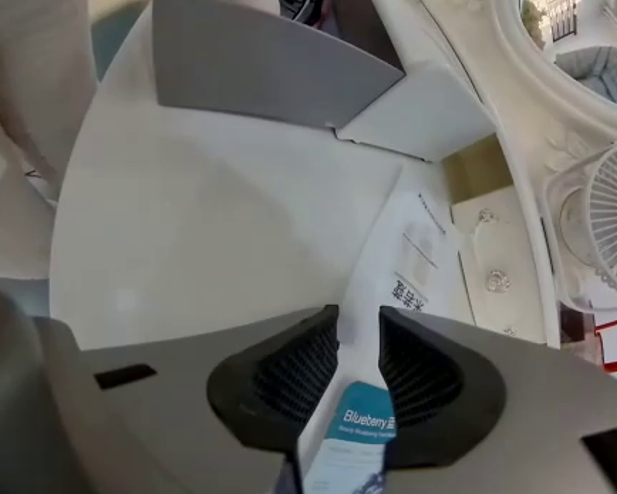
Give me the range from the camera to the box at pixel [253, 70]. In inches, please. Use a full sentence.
From the lens, the box at pixel [253, 70] is about 3.0 in away.
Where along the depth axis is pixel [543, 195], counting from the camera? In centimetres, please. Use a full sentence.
From where the picture was taken, pixel [543, 195] is about 13.2 cm away.
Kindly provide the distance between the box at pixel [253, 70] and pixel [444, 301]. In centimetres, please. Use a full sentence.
As the crow flies, the box at pixel [253, 70] to pixel [444, 301] is 22.1 cm.
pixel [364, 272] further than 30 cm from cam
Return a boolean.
False
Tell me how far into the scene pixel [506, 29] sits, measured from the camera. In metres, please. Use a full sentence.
Pixel [506, 29] appears at a camera distance of 0.125 m.
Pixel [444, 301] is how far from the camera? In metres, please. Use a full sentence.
Along the camera's viewing axis, pixel [444, 301] is 0.174 m out.
